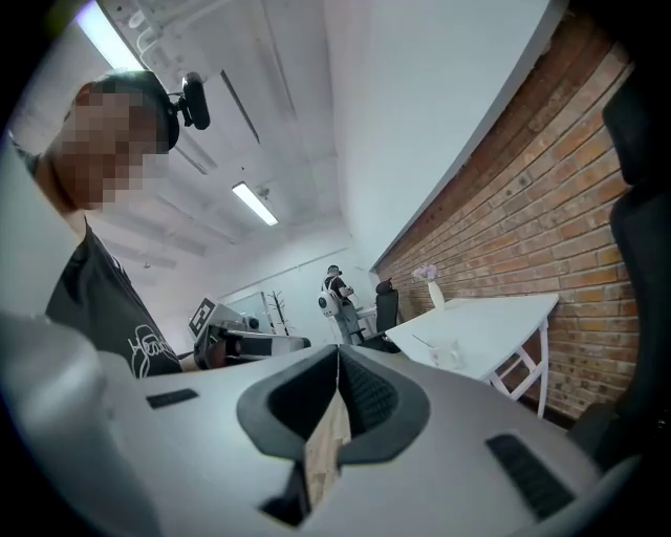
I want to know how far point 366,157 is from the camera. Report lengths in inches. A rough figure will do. roughly 53 inches
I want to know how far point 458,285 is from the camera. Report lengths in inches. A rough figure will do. roughly 38 inches
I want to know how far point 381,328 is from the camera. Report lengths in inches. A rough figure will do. roughly 72 inches
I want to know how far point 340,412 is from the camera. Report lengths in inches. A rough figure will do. roughly 51 inches
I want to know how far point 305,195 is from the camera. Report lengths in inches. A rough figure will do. roughly 120 inches
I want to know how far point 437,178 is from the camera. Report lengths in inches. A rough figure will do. roughly 27 inches
